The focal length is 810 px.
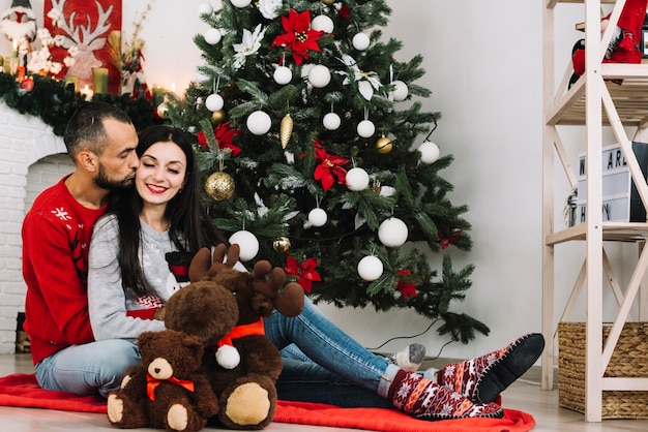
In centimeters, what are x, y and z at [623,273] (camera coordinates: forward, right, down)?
(280, 103, 20)

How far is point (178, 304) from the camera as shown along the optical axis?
1604 millimetres

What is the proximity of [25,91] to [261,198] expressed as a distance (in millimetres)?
1610

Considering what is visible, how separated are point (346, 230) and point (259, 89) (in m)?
0.63

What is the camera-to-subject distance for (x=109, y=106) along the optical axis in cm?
198

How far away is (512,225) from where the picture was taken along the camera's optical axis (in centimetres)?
327

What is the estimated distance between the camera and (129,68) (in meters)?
4.31

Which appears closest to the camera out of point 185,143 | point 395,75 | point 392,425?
point 392,425

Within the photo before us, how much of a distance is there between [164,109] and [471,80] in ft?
4.32

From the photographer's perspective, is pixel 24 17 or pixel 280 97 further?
pixel 24 17

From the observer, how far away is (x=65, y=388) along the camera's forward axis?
76.2 inches

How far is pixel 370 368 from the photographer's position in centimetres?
177

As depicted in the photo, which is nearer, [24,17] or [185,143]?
[185,143]

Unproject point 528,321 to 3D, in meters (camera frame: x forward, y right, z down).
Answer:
(3.16, 0.80, 0.41)

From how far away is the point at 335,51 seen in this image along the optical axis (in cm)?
300

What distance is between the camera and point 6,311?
12.9 feet

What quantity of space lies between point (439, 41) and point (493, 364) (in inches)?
83.4

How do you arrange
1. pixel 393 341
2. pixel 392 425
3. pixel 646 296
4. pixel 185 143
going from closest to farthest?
pixel 392 425 → pixel 185 143 → pixel 646 296 → pixel 393 341

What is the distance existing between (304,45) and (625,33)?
1097 mm

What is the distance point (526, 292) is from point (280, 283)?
1.76 m

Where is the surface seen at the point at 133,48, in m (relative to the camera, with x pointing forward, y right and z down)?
(4.38, -1.03, -0.91)

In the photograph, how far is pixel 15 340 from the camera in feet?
13.0

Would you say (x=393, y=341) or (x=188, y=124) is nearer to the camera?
(x=188, y=124)
